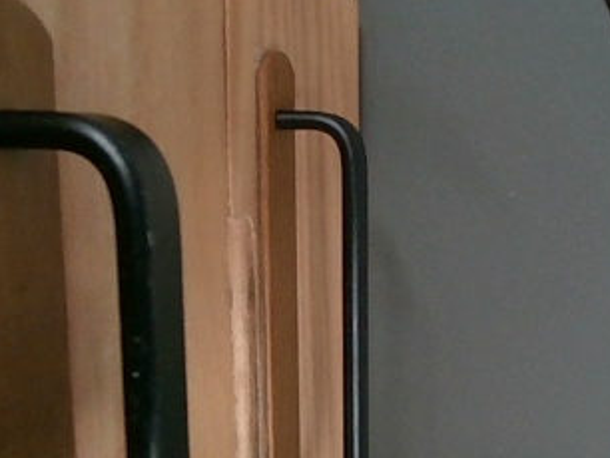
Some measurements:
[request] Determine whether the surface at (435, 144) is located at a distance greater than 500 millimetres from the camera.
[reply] No.
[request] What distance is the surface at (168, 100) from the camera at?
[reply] 216 millimetres, roughly.
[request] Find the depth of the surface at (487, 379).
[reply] Close to 407 millimetres.
